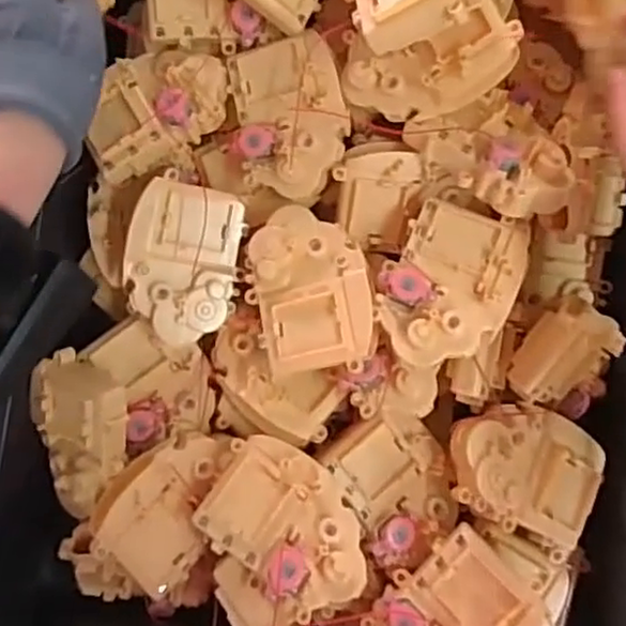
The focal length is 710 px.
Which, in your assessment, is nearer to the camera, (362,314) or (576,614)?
(362,314)

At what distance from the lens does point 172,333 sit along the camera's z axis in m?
0.43

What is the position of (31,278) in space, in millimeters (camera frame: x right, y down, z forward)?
(-122, -15, 307)

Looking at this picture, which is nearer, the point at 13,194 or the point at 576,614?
the point at 13,194

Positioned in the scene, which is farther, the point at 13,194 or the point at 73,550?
the point at 73,550

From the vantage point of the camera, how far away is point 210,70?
1.397 feet

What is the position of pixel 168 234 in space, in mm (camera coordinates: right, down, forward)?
(-87, -47, 424)

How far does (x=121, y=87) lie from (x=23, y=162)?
16.3 cm

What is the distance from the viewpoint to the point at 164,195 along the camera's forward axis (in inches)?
16.51

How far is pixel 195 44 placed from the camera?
1.454 ft

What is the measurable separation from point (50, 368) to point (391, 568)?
236 mm

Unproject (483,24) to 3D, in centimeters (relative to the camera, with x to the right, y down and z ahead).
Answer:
(9.3, -15.8, 37.8)

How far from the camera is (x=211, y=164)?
0.46 meters

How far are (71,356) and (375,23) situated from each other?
26.5cm

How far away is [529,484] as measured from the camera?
43.7 cm

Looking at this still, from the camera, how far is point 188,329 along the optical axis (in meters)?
0.43

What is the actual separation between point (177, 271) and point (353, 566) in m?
0.20

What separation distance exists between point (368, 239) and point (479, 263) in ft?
0.24

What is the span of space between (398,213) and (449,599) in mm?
223

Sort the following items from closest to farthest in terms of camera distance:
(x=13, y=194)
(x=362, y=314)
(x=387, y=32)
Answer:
(x=13, y=194) < (x=387, y=32) < (x=362, y=314)

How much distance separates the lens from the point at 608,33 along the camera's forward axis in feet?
1.27

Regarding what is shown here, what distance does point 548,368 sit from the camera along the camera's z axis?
0.43 m

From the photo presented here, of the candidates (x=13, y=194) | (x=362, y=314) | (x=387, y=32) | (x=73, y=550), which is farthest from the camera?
(x=73, y=550)
